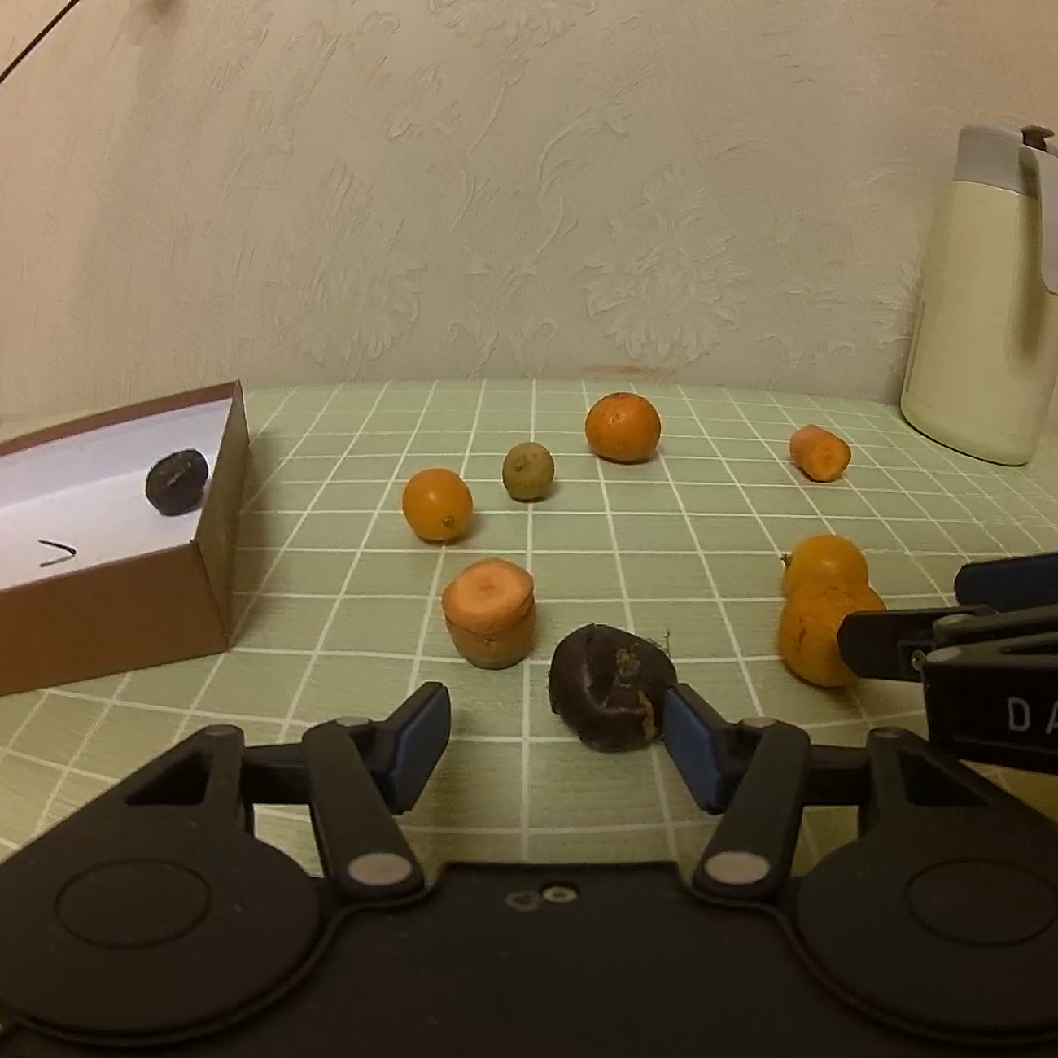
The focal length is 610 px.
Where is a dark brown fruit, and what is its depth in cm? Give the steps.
Location: (609, 681)
Endpoints: (590, 746), (626, 632)
Size in the image = sqrt((626 - 590)^2 + (746 - 632)^2) = 120 px
Actual size ≈ 3.5 cm
Distance from the camera = focal length * actual size / size in the image = 610 * 3.5 / 120 = 17.8 cm
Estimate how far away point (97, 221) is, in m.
0.37
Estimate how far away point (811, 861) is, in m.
0.14
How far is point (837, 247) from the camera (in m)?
0.44
